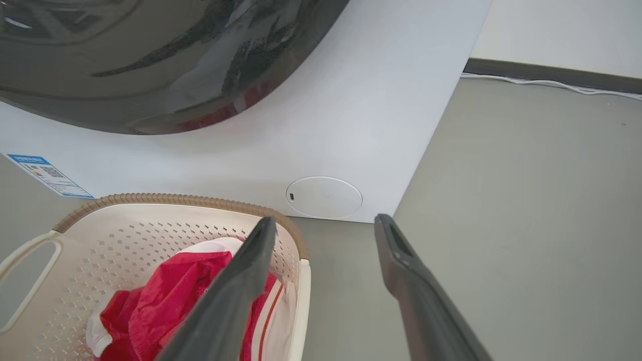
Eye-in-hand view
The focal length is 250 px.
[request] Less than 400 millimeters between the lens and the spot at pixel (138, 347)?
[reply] yes
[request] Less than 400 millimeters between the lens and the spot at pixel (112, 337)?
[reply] yes
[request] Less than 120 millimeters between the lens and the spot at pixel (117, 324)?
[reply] no
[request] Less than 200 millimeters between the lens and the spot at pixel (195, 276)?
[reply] no
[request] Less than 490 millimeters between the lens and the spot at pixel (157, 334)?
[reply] yes
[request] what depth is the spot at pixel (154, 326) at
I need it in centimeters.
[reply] 26.5 centimeters
